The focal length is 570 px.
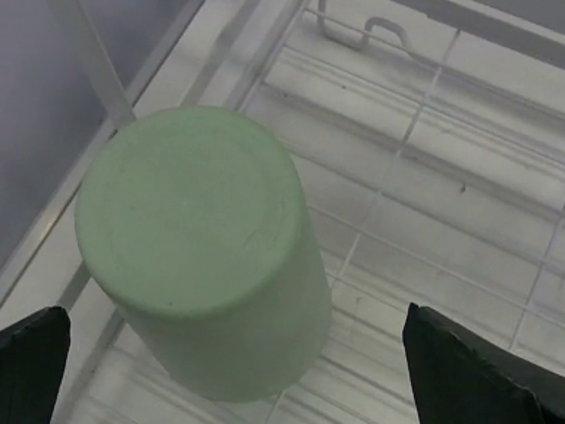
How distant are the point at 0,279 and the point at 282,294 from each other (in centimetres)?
25.3

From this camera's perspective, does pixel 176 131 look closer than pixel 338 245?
Yes

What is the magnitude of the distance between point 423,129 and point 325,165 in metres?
0.064

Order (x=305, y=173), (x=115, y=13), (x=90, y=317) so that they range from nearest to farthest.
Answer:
1. (x=90, y=317)
2. (x=305, y=173)
3. (x=115, y=13)

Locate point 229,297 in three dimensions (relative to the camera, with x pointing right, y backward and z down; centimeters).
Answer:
(-1.3, -14.0, 2.1)

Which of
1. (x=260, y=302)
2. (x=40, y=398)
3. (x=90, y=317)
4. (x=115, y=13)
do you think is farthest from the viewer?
(x=115, y=13)

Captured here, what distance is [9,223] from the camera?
35.8 cm

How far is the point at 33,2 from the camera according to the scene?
1.002ft

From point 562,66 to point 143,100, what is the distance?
0.806 ft

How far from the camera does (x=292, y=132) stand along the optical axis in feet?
1.164

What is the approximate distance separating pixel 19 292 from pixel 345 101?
227 mm

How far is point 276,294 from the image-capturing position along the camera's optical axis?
0.492 feet

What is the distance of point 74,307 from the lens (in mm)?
318

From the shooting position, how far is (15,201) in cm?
35.6

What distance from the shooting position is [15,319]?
0.317 m

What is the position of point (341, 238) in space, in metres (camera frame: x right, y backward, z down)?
(0.033, -0.327, 0.015)

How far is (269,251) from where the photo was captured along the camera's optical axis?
0.144 meters

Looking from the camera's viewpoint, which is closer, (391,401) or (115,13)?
(391,401)

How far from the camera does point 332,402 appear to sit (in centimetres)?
29.2

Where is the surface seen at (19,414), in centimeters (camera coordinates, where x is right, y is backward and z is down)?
(-5.5, -11.3, 4.2)

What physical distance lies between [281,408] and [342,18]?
0.810 feet

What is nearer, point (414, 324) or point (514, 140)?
point (414, 324)

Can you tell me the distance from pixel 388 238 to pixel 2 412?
0.818 feet
